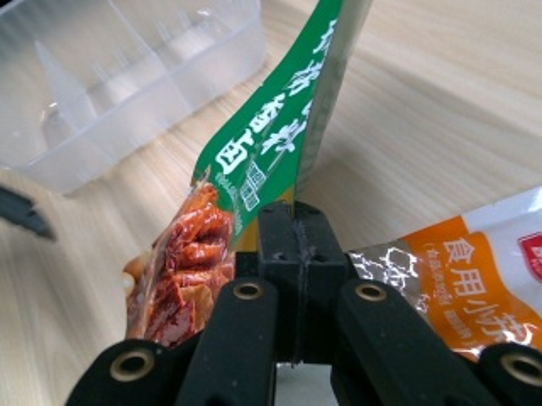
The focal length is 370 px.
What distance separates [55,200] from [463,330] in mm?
302

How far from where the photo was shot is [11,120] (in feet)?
1.014

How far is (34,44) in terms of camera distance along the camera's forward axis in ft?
1.027

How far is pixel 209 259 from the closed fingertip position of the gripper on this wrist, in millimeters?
59

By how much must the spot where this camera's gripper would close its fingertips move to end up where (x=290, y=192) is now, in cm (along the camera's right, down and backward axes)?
(0.4, -1.2, -1.6)

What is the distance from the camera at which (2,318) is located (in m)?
0.252

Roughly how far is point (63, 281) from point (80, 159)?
0.090 meters

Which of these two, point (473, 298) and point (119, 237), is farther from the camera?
point (119, 237)

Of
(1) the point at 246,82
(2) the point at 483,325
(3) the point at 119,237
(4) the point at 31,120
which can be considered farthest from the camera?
(4) the point at 31,120

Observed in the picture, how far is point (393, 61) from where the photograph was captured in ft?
0.917

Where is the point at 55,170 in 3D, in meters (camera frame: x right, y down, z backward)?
(-0.159, -0.024, -0.260)

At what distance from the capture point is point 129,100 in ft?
0.836

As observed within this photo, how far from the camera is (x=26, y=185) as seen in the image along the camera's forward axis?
0.317 metres

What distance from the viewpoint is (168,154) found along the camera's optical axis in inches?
11.49

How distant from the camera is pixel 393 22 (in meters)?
0.300

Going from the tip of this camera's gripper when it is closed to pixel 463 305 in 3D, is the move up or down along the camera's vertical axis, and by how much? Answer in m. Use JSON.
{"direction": "down", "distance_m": 0.036}

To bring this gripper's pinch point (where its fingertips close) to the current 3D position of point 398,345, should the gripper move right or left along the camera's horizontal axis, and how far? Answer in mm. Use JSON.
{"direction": "right", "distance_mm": 17}

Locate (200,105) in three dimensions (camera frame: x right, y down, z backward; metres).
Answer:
(-0.058, -0.080, -0.300)

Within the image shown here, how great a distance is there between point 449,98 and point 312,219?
0.194 m

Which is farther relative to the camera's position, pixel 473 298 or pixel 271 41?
pixel 271 41

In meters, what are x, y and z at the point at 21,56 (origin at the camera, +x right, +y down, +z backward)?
(-0.222, -0.131, -0.312)

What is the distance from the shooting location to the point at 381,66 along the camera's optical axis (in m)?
0.280

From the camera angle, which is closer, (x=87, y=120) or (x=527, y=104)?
(x=527, y=104)

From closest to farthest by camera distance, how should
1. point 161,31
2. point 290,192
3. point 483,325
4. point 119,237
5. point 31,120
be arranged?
point 290,192 → point 483,325 → point 119,237 → point 31,120 → point 161,31

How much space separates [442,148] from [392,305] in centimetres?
19.2

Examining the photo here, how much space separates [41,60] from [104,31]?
0.206ft

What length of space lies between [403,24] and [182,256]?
25.8 cm
